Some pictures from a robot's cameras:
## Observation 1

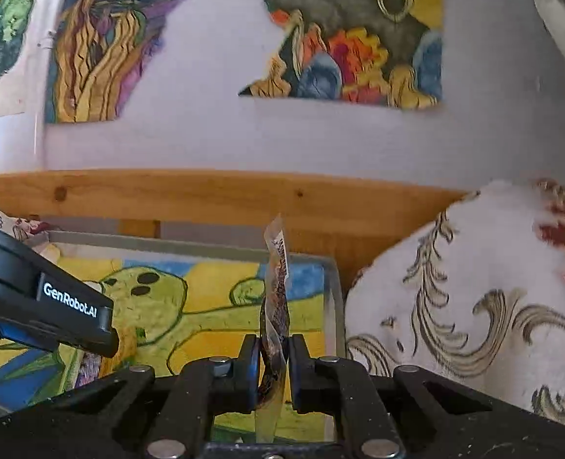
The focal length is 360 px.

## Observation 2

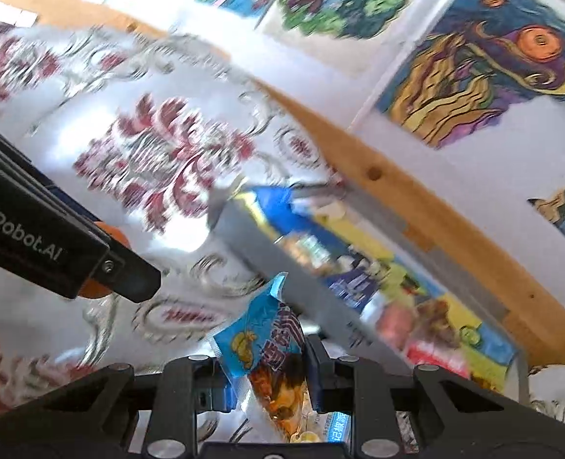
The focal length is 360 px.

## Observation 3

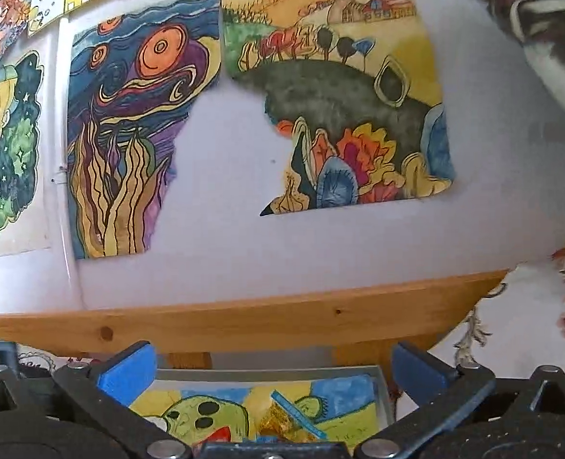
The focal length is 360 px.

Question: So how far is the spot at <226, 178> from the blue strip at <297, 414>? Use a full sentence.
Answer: Between the spot at <226, 178> and the blue strip at <297, 414>, the distance is 28.9 centimeters.

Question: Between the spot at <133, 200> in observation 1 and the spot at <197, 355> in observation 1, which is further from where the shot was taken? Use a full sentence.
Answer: Between the spot at <197, 355> in observation 1 and the spot at <133, 200> in observation 1, the object deeper in the scene is the spot at <133, 200> in observation 1.

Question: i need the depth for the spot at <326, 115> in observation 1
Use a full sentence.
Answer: Looking through the camera, the spot at <326, 115> in observation 1 is about 41.3 centimeters away.

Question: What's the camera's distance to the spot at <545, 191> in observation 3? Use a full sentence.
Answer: The spot at <545, 191> in observation 3 appears at a camera distance of 39.1 centimeters.

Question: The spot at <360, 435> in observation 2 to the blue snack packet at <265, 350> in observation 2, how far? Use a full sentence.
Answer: The straight-line distance between the spot at <360, 435> in observation 2 and the blue snack packet at <265, 350> in observation 2 is 7.3 centimeters.

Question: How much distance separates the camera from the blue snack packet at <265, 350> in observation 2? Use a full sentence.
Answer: The distance from the camera to the blue snack packet at <265, 350> in observation 2 is 12.8 centimeters.

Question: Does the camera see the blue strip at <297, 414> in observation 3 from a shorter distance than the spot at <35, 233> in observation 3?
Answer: yes

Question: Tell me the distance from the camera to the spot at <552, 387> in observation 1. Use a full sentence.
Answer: The depth of the spot at <552, 387> in observation 1 is 12.1 centimeters.

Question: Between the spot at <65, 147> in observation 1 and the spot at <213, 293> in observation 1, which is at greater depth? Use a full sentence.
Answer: Of the spot at <65, 147> in observation 1 and the spot at <213, 293> in observation 1, the one with the larger depth is the spot at <65, 147> in observation 1.

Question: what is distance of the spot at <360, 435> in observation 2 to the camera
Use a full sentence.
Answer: Seen from the camera, the spot at <360, 435> in observation 2 lies at a depth of 5.8 centimeters.

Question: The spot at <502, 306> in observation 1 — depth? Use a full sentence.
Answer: Measured from the camera, the spot at <502, 306> in observation 1 is 18.2 centimeters away.

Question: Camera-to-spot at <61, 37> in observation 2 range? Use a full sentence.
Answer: The camera is separated from the spot at <61, 37> in observation 2 by 35.3 centimeters.

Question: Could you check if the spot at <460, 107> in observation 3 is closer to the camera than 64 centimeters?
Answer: yes

